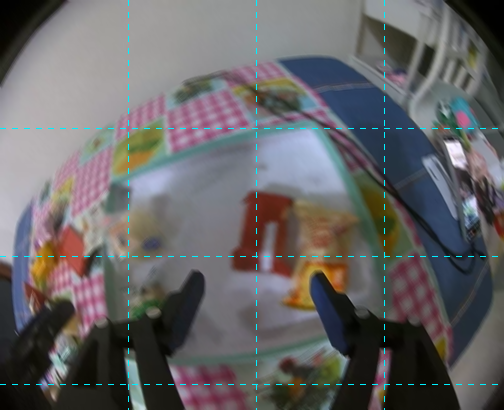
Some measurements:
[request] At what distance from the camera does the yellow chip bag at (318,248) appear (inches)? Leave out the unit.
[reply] 5.8
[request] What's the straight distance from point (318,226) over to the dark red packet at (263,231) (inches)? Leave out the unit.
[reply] 1.9
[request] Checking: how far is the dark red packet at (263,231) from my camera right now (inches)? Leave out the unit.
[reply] 6.8
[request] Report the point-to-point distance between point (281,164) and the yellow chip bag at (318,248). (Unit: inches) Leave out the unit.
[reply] 4.7
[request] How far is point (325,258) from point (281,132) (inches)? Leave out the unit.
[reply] 6.4
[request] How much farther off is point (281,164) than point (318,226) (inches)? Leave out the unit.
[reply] 2.7
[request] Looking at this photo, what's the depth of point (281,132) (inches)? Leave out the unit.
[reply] 8.7
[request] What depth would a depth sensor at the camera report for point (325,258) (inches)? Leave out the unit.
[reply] 5.6
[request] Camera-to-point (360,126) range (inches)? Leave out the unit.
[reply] 9.5
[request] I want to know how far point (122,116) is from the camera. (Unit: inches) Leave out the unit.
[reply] 12.3
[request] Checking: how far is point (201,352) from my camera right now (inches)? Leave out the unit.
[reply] 6.3
